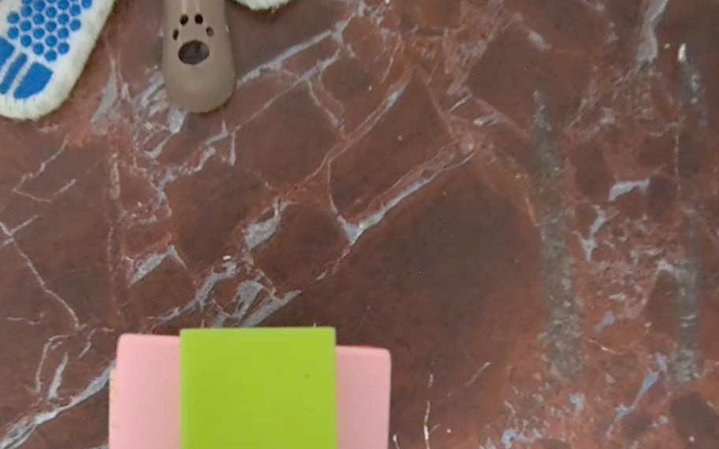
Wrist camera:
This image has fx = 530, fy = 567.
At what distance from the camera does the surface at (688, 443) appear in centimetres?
Approximately 17.9 centimetres.
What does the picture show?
A reddish-brown marbled surface with a green and pink blocky object at the bottom, and a brown piece with a paw-shaped cutout and white fabric with blue dots at the top.
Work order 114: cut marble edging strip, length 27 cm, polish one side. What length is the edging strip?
27 cm
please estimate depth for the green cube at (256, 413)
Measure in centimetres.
Maybe 9.6 centimetres.
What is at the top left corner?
It is part of a white fabric item with blue dots, like a grip glove.
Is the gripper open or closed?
It's not clear from this view.
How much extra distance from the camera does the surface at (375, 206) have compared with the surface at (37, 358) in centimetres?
by 3.3 centimetres
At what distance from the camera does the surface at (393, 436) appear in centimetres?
That's 15.8 centimetres.
